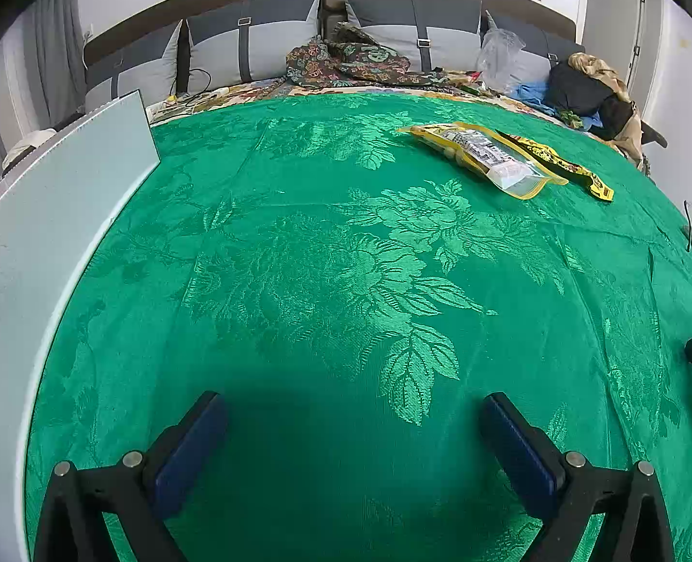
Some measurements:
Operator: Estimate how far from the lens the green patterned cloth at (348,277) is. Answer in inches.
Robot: Approximately 5.9 in.
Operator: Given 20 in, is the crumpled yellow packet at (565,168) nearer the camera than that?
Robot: yes
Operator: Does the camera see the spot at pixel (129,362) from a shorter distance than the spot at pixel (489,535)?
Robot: no
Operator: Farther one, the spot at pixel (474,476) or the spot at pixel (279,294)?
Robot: The spot at pixel (279,294) is deeper.
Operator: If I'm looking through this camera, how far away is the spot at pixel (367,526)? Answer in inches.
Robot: I'd estimate 3.0 in.
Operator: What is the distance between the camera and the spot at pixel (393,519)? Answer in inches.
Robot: Roughly 3.0 in.
